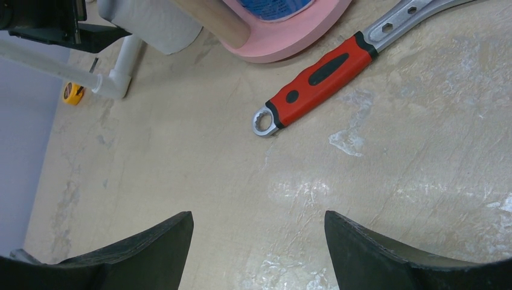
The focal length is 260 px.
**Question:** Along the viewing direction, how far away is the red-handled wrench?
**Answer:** 23.3 cm.

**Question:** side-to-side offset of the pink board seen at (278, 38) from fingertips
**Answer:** Right 2.2 cm.

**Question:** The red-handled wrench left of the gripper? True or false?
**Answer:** False.

